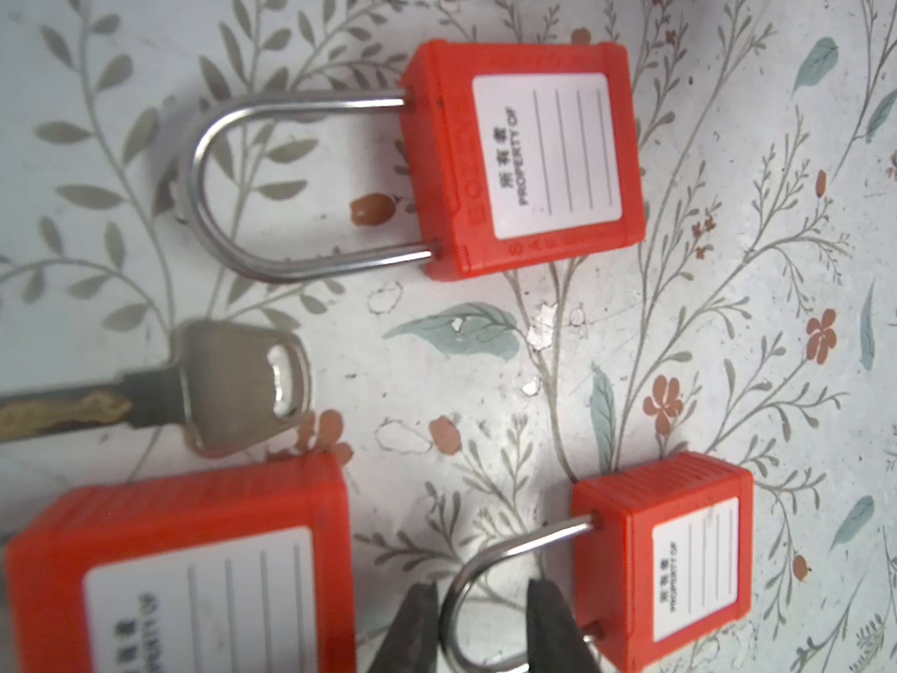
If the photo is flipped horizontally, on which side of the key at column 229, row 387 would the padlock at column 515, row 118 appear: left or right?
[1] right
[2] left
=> [2]
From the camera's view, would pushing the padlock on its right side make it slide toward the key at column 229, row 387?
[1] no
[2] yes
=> [2]
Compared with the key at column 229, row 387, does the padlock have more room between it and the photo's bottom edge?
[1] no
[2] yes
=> [2]
